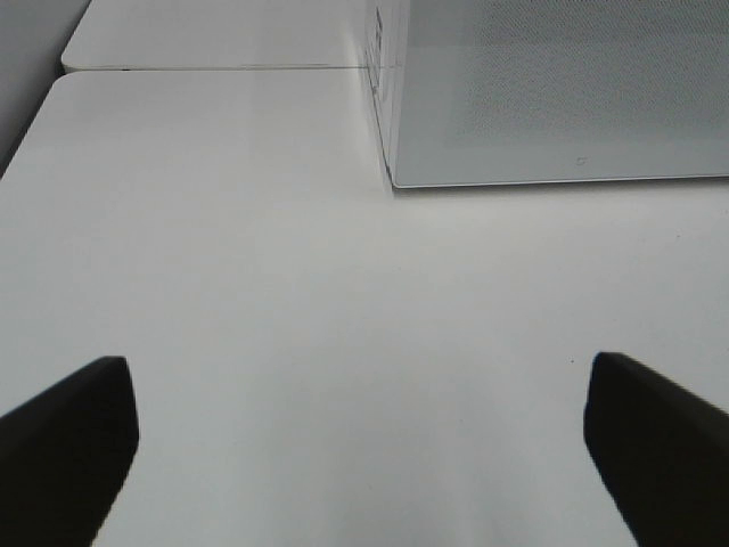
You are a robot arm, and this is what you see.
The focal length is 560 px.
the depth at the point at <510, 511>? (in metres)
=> roughly 0.33 metres
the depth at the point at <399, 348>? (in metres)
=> roughly 0.41 metres
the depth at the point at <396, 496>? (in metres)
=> roughly 0.34 metres
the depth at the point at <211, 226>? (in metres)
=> roughly 0.50 metres
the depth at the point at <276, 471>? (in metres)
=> roughly 0.34 metres
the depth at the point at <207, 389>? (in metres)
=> roughly 0.38 metres
